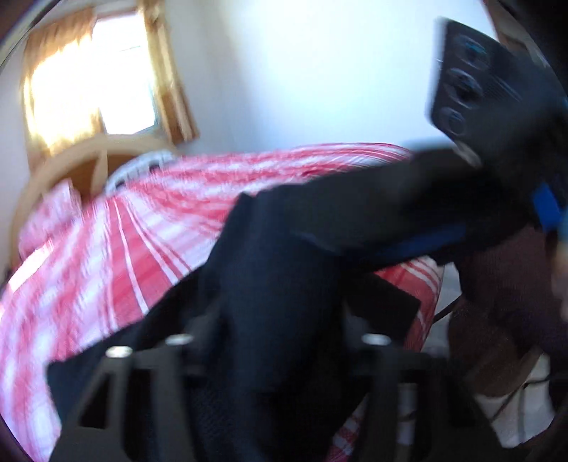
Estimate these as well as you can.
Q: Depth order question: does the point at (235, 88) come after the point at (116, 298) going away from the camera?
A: Yep
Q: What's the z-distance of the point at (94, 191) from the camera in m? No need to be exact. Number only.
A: 1.2
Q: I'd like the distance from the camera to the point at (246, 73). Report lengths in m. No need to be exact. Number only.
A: 1.5
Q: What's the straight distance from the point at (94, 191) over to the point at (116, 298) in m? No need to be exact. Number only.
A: 1.7
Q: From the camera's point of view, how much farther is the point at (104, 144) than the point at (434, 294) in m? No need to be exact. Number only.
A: 1.0
